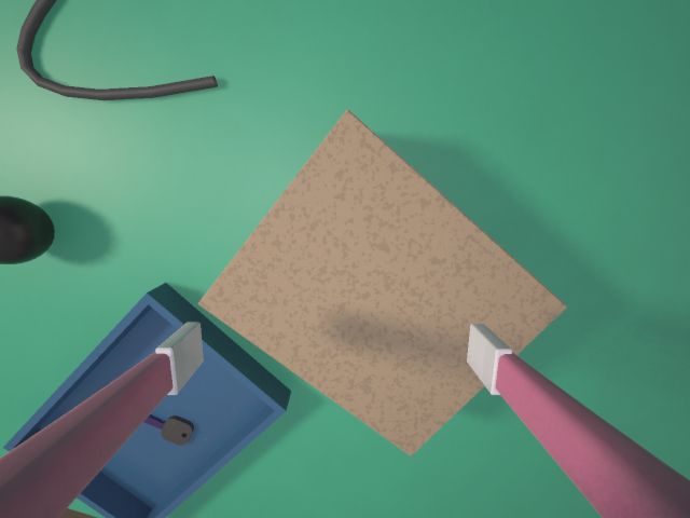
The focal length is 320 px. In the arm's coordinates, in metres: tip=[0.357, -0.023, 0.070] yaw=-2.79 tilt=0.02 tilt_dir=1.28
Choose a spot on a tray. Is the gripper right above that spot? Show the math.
Tray: pixel (203, 401)
Going straight down, the gripper lands at: (338, 305)
Error right in the picture ≈ -0.099 m
Error up in the picture ≈ -0.096 m
Picture right, in the arm's axes = (cos(yaw), sin(yaw)) = (cos(-2.79), sin(-2.79)) = (-0.939, -0.344)
Picture up, in the arm's axes = (-sin(yaw), cos(yaw)) = (0.344, -0.939)
Move = error right × picture right + error up × picture up = -0.099 × (-0.939, -0.344) + (-0.096) × (0.344, -0.939) = (0.060, 0.124) m
Target = tip + move = (0.357, -0.023) + (0.060, 0.124) = (0.417, 0.101) m
Length of the move = √(0.060² + 0.124²) = 0.138 m
Lined up (within 0.02 m)? 0.138 ≥ 0.02, so no
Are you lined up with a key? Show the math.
Key: pixel (173, 428)
Going straight down, the gripper lands at: (338, 305)
Error right in the picture ≈ -0.121 m
Error up in the picture ≈ -0.115 m
Picture right, in the arm's axes = (cos(yaw), sin(yaw)) = (cos(-2.79), sin(-2.79)) = (-0.939, -0.344)
Picture up, in the arm's axes = (-sin(yaw), cos(yaw)) = (0.344, -0.939)
Move = error right × picture right + error up × picture up = -0.121 × (-0.939, -0.344) + (-0.115) × (0.344, -0.939) = (0.074, 0.150) m
Target = tip + move = (0.357, -0.023) + (0.074, 0.150) = (0.431, 0.127) m
Length of the move = √(0.074² + 0.150²) = 0.167 m
Lined up (within 0.02 m)? 0.167 ≥ 0.02, so no
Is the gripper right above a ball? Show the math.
Ball: pixel (23, 231)
Going straight down, the gripper lands at: (338, 305)
Error right in the picture ≈ -0.176 m
Error up in the picture ≈ 0.032 m
Picture right, in the arm's axes = (cos(yaw), sin(yaw)) = (cos(-2.79), sin(-2.79)) = (-0.939, -0.344)
Picture up, in the arm's axes = (-sin(yaw), cos(yaw)) = (0.344, -0.939)
Move = error right × picture right + error up × picture up = -0.176 × (-0.939, -0.344) + 0.032 × (0.344, -0.939) = (0.176, 0.030) m
Target = tip + move = (0.357, -0.023) + (0.176, 0.030) = (0.533, 0.007) m
Length of the move = √(0.176² + 0.030²) = 0.179 m
Lined up (within 0.02 m)? 0.179 ≥ 0.02, so no
